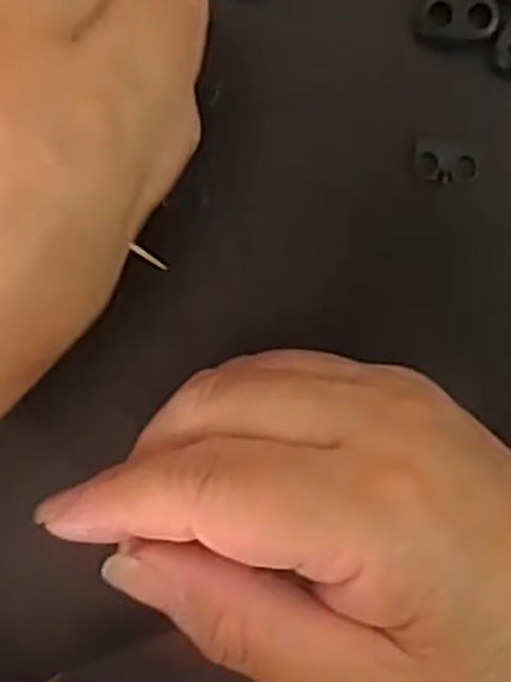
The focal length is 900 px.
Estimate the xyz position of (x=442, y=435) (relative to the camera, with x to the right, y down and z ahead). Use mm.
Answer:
(40, 20, 190)

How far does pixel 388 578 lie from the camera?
0.175 metres

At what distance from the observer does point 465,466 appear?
0.611 ft

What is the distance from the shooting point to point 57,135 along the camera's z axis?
16.5 cm

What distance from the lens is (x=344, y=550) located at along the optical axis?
0.176 m

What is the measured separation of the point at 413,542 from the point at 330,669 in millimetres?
35

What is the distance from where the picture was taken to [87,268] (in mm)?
184

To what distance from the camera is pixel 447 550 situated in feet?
0.578

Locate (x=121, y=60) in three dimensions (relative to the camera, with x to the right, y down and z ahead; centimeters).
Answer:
(-2.5, -5.3, 16.9)

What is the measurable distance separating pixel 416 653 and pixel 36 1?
0.485ft

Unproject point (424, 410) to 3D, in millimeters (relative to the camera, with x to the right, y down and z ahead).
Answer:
(37, 15, 195)

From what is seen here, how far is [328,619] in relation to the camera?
7.43 inches

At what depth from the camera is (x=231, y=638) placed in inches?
7.54

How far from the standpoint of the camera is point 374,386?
0.655 ft
